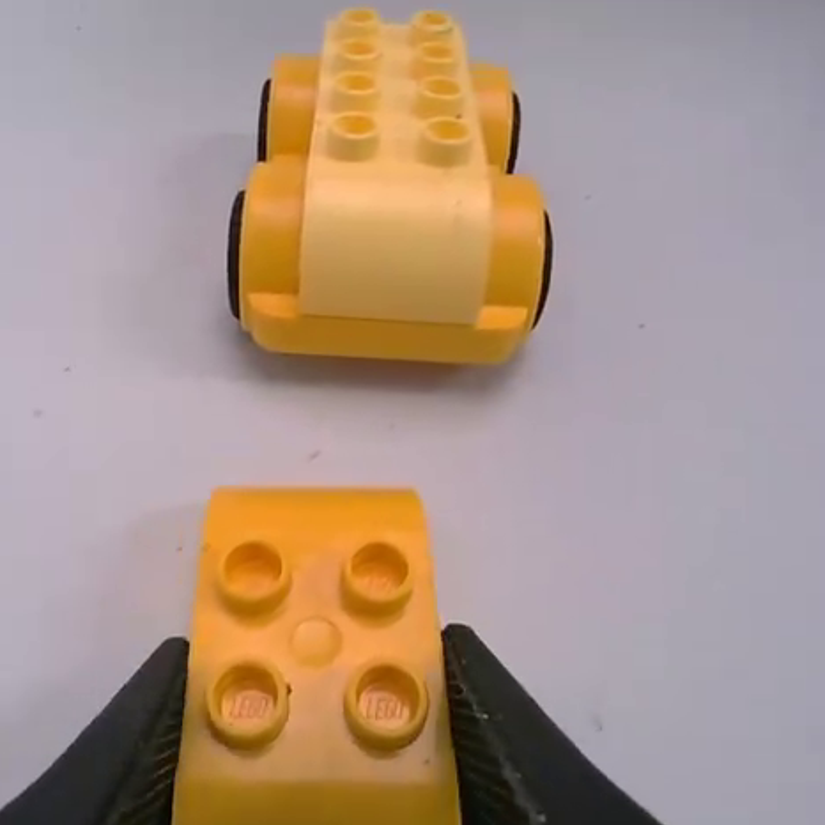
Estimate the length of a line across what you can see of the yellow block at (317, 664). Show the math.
True span: about 3.1 cm
Edges: (190, 664), (441, 664)
Span in the image = 441 - 190 = 251 px
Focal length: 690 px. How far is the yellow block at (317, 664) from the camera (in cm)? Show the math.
Depth = focal length * true span / span in the image = 690 * 3.1 / 251 = 8.5 cm
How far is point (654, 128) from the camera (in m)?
0.208
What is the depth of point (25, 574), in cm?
11.3
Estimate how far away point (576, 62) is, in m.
0.234
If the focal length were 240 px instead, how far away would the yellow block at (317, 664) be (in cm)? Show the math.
Depth = focal length * true span / span in the image = 240 * 3.1 / 251 = 3.0 cm
